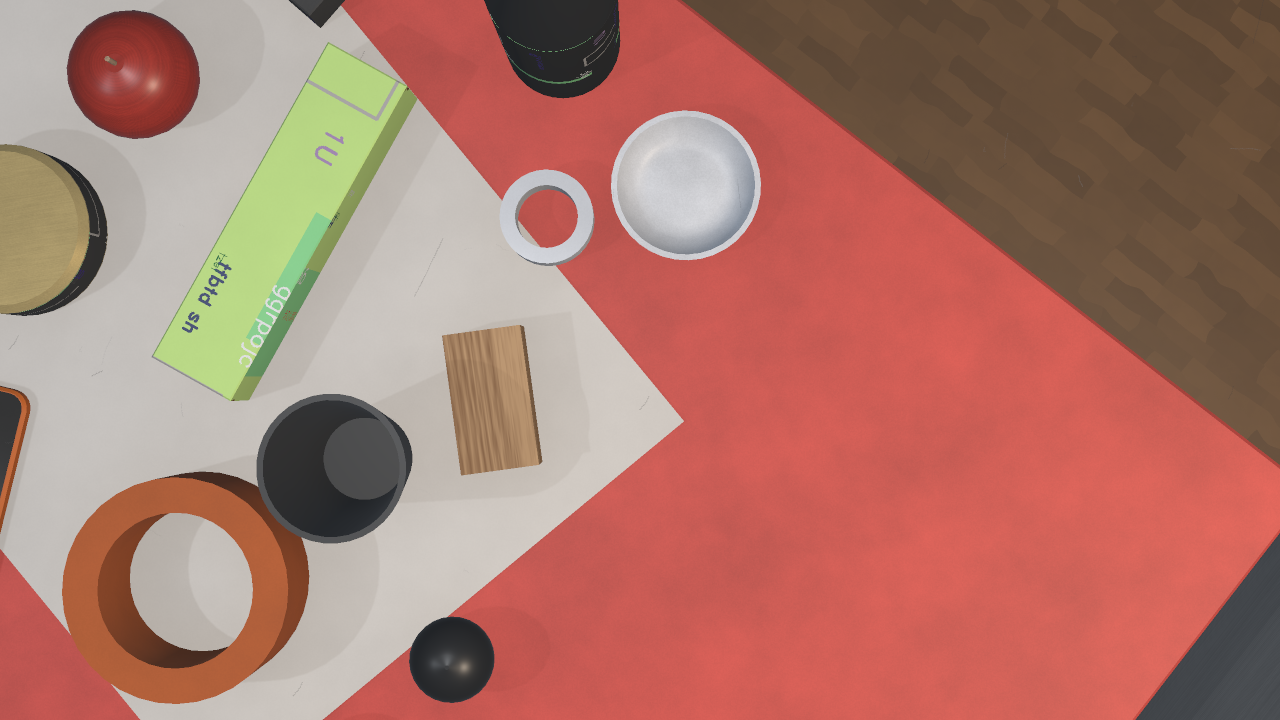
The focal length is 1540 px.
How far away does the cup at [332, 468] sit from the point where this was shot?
79.7 cm.
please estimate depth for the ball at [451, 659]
75.8 cm.
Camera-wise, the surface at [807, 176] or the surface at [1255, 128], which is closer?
The surface at [807, 176].
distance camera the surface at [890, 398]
80.3 cm.
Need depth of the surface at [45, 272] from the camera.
76.7 cm.
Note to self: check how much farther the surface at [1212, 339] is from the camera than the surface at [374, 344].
79.8 cm.
